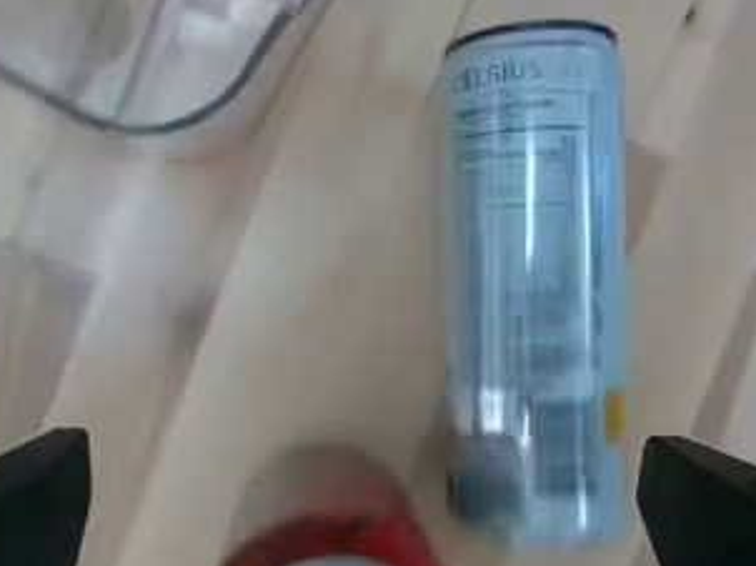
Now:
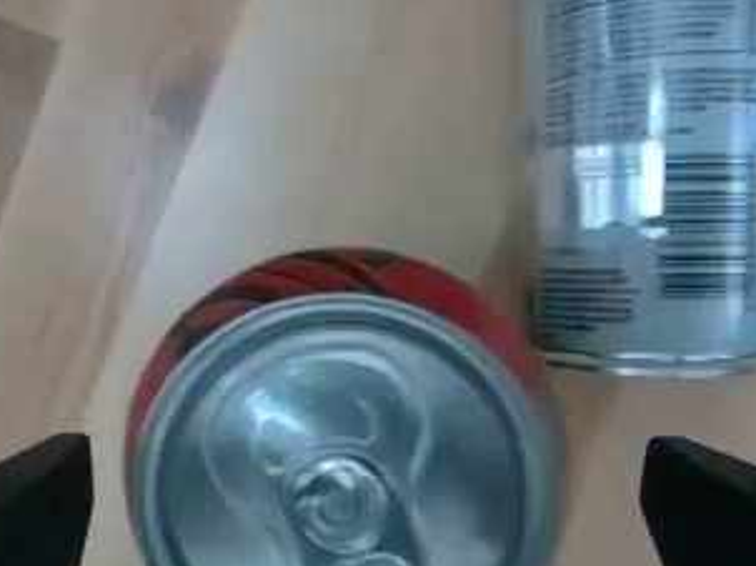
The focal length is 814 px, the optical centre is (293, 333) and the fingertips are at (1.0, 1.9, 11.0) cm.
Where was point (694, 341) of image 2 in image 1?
[559, 523]
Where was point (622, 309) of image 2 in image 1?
[511, 497]
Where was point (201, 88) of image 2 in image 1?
[204, 314]
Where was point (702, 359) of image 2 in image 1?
[564, 536]
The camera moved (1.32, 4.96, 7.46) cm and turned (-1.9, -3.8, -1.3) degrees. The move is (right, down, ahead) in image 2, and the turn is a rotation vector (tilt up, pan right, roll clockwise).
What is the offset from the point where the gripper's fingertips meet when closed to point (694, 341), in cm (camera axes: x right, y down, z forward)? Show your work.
Same point in image 1: (559, 523)
Lens distortion: small
Without the rotation = (559, 523) rotated by (1.9, 3.8, 1.3) degrees = (614, 506)
Shift in y = 506 - 341 = 165 px
Pixels from centre = 506 - 333 = 173 px
Depth = (focal length * move down - pixels from centre * move ahead) / shift = (814 * 4.96 - 173 * 7.46) / 165 = (4037.44 - 1290.58) / 165 = 2746.86 / 165 = 16.6 cm
Right of the camera = (x - centre x) * depth / focal length = (694 - 293) * 16.6 / 814 = 8.2 cm
Down from the camera = (y - centre y) * depth / focal length = (341 - 333) * 16.6 / 814 = 0.2 cm
Offset = (right, down, depth) - fingertips = (8.2, 0.2, 16.6) - (1.0, 1.9, 11.0) = (7.2, -1.7, 5.6) cm
Between the fingers? no
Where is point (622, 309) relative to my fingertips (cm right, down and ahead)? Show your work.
Same point in image 1: (511, 497)
Lens distortion: small
Without the rotation = (511, 497) rotated by (1.9, 3.8, 1.3) degrees = (565, 478)
Shift in y = 478 - 309 = 169 px
Pixels from centre = 478 - 333 = 145 px
Depth = (focal length * move down - pixels from centre * move ahead) / shift = (814 * 4.96 - 145 * 7.46) / 169 = (4037.44 - 1081.7) / 169 = 2955.74 / 169 = 17.5 cm
Right of the camera = (x - centre x) * depth / focal length = (622 - 293) * 17.5 / 814 = 7.1 cm
Down from the camera = (y - centre y) * depth / focal length = (309 - 333) * 17.5 / 814 = -0.5 cm
Offset = (right, down, depth) - fingertips = (7.1, -0.5, 17.5) - (1.0, 1.9, 11.0) = (6.1, -2.4, 6.5) cm
Between the fingers? no
